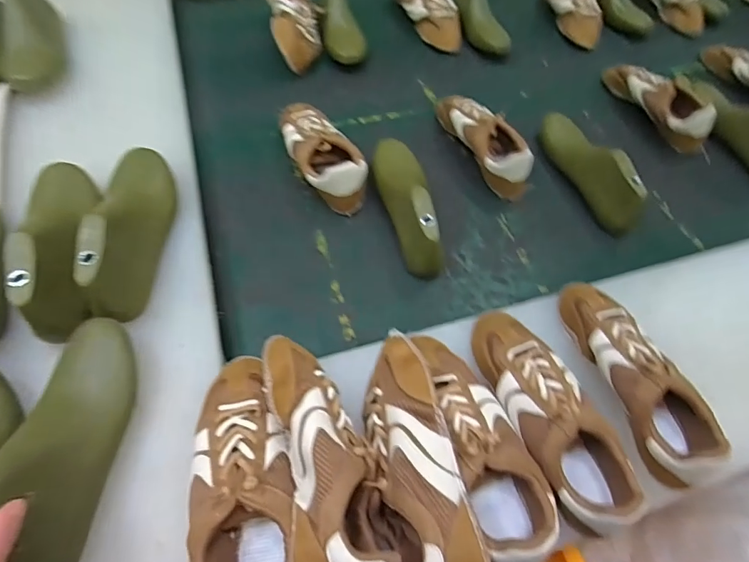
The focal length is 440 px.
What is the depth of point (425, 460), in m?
0.360
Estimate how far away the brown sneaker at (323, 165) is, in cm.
66.6
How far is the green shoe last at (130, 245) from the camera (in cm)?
51.1
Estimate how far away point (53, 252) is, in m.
0.456
